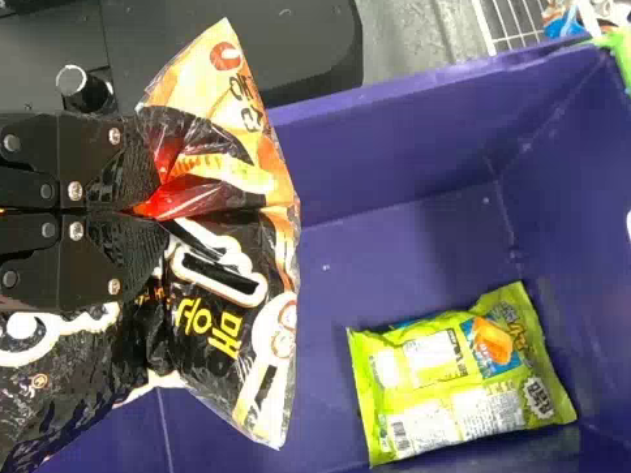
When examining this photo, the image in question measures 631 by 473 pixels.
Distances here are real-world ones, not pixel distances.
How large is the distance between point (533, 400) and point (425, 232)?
154 millimetres

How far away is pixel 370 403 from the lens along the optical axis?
400 millimetres

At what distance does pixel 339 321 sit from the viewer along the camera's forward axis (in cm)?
42.8

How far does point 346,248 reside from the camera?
1.435 ft

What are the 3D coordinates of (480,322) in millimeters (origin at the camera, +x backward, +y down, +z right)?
(-402, 67, 129)

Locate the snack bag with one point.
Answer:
(222, 289)

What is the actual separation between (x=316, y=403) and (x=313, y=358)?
34 millimetres

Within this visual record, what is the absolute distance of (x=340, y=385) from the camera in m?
0.419

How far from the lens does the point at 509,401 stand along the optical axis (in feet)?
1.271

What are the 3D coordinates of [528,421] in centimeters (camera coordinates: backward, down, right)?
(-38.3, 13.8, 15.9)

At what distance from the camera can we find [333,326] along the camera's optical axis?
0.428 m

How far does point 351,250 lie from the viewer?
0.437 m

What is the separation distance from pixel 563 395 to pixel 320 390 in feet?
0.614

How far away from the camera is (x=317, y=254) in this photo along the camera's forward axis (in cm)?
43.9
